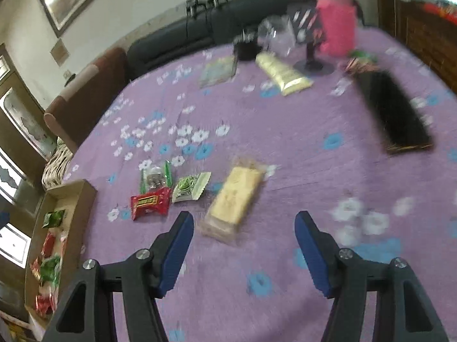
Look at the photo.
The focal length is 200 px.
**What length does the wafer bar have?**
~9.1cm

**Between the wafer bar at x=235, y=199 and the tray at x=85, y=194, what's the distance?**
~27.4cm

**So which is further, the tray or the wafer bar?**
the tray

